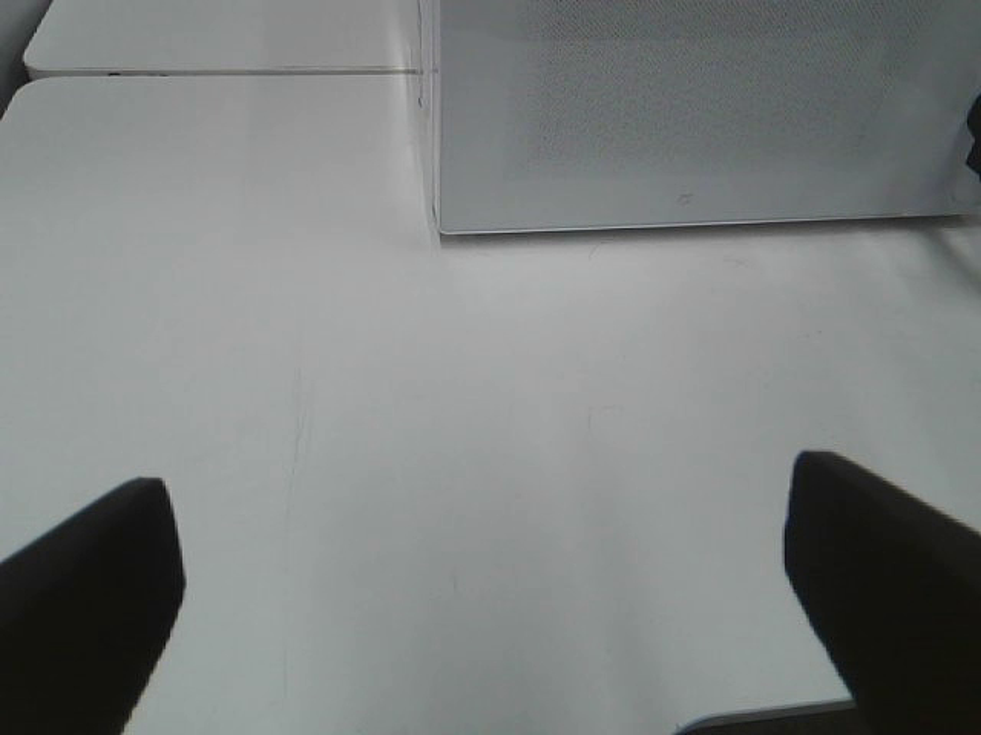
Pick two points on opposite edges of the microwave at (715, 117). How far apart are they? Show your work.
Actual size: about 36.0 cm
Edges: (428, 117), (967, 117)
Size in the image = 967 - 428 = 539 px
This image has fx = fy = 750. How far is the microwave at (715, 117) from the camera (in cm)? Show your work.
Depth = focal length * actual size / size in the image = 750 * 36.0 / 539 = 50.1 cm
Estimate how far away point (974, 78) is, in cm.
48.9
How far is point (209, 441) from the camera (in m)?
0.427
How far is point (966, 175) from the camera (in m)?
0.549
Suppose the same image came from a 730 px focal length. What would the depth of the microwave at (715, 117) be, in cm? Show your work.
Depth = focal length * actual size / size in the image = 730 * 36.0 / 539 = 48.8 cm
